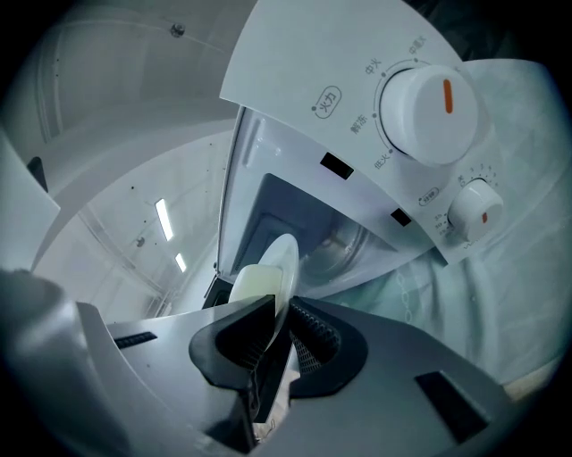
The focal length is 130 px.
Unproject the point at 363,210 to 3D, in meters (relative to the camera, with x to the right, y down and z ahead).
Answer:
(0.071, -0.017, 0.110)

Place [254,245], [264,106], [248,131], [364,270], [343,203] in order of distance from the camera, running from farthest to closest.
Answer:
[254,245] → [364,270] → [343,203] → [248,131] → [264,106]

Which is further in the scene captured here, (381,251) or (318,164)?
(381,251)

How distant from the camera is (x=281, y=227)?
0.49 metres

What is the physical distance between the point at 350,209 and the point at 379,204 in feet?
0.08

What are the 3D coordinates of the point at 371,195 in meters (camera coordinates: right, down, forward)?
(0.072, -0.027, 0.098)

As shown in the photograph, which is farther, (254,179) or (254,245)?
(254,245)

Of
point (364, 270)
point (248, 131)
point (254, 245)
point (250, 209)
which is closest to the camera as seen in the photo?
point (248, 131)

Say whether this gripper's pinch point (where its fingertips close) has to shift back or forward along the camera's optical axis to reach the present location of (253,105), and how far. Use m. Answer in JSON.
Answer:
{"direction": "back", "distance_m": 0.044}

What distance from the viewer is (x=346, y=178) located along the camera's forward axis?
0.10 meters

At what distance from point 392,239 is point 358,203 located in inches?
2.57

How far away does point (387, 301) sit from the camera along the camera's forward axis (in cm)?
15.0

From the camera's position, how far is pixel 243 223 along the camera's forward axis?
15.7 centimetres

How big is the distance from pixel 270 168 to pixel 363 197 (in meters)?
0.08

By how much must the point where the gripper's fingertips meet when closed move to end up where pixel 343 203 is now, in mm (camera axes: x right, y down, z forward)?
(59, -75, 5)

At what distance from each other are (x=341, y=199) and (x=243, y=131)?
9.4cm

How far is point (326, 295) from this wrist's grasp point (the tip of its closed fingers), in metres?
0.21

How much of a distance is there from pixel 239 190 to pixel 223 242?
0.346 feet

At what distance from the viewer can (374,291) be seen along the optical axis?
0.18m

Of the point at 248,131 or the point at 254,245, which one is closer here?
the point at 248,131

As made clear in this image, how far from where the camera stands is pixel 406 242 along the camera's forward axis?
119 mm

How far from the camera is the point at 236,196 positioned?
130 mm

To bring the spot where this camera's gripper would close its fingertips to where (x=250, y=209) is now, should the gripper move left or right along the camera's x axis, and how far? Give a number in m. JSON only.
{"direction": "left", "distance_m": 0.028}

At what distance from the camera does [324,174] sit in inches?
3.82

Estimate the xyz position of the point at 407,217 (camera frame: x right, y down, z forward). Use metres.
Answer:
(0.115, -0.011, 0.100)

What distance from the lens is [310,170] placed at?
9.7 centimetres
